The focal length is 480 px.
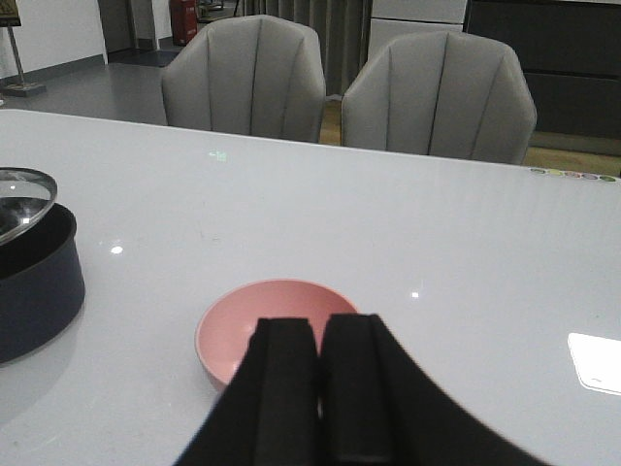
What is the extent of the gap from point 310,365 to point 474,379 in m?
0.370

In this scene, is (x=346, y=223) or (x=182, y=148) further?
(x=182, y=148)

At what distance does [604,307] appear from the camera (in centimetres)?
51.1

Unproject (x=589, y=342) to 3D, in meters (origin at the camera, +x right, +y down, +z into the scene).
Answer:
(0.271, 0.116, 0.464)

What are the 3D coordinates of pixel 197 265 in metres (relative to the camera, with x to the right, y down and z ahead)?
(-0.128, 0.051, 0.555)

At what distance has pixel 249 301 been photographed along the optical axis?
17.06 inches

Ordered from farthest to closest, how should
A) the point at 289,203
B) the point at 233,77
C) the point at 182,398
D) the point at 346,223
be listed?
1. the point at 233,77
2. the point at 289,203
3. the point at 346,223
4. the point at 182,398

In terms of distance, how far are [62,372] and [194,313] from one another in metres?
0.124

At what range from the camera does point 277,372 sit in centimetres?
9.1

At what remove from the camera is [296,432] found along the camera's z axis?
0.252ft

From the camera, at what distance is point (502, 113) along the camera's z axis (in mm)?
1139

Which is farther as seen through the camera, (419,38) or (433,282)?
(419,38)

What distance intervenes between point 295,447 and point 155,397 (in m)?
0.354

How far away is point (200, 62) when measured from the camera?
132.7 centimetres

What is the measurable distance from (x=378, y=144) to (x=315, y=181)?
53.4 centimetres

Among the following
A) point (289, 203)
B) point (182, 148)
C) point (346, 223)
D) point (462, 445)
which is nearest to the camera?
point (462, 445)

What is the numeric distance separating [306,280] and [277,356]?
0.442m

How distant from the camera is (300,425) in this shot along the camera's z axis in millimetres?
78

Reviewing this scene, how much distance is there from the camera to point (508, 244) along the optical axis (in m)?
0.617

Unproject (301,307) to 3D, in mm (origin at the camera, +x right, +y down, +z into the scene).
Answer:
(-6, 78, 436)

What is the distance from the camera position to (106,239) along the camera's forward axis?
599mm

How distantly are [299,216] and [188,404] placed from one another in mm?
332

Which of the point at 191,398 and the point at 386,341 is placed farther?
the point at 191,398
